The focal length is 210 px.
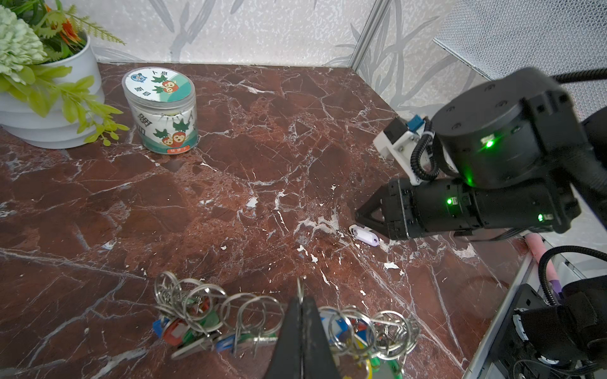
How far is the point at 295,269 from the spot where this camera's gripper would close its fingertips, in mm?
208

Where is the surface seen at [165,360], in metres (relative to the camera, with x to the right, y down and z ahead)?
(-0.132, 0.155, 0.205)

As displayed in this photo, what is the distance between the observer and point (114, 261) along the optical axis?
0.237 metres

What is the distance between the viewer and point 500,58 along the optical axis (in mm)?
510

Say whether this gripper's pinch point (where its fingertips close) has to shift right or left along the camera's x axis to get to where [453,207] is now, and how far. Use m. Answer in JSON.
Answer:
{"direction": "right", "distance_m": 0.152}

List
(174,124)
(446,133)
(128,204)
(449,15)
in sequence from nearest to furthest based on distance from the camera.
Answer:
1. (446,133)
2. (128,204)
3. (174,124)
4. (449,15)

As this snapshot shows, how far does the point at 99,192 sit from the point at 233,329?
235 mm

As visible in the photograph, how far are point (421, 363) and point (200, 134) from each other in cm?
46.4

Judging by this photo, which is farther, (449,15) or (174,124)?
(449,15)

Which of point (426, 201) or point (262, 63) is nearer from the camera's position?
point (426, 201)

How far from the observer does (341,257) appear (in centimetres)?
32.8

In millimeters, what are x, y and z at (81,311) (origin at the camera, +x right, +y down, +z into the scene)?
(-215, 111, 206)

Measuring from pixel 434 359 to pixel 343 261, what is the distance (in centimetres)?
16.4

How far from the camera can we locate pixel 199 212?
29.8 cm

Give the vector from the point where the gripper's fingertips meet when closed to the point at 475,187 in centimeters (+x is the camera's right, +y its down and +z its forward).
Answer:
(15.0, -5.2, 9.0)

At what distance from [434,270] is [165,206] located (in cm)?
43.7

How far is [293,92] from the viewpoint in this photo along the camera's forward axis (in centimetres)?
55.7

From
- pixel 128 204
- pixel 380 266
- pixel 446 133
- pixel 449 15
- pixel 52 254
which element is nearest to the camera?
pixel 446 133

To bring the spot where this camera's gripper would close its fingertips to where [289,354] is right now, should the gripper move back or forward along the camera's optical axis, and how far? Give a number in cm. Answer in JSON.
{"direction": "back", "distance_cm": 2.9}

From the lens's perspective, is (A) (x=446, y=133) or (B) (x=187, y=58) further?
(B) (x=187, y=58)

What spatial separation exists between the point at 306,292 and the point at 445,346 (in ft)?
0.701

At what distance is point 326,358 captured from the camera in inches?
2.48

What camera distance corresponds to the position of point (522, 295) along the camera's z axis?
389 millimetres

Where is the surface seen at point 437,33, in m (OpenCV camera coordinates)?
(0.382, -0.410, 0.601)

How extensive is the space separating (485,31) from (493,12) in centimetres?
3.5

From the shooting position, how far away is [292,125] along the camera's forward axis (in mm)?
476

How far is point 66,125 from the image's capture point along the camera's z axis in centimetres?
26.3
